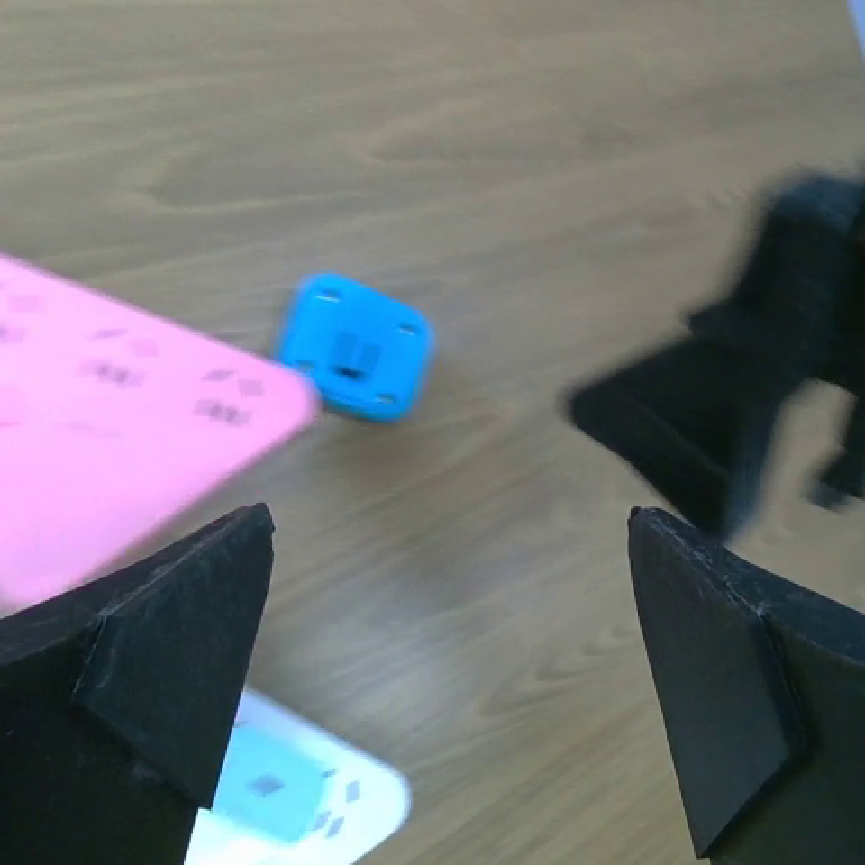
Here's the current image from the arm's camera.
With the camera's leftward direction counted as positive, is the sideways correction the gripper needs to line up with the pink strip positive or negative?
Positive
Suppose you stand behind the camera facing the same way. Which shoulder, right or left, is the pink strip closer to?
Left
